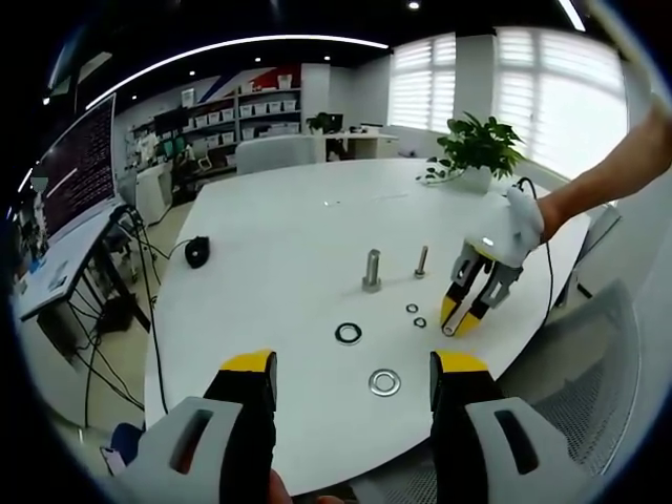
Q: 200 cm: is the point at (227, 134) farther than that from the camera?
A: yes
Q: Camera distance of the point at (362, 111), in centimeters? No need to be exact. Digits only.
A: 423
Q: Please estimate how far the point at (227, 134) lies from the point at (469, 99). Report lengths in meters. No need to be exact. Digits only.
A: 4.37
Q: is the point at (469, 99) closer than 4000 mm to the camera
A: yes
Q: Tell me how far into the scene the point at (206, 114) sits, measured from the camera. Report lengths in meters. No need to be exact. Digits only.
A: 3.21
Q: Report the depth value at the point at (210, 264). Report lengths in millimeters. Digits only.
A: 404
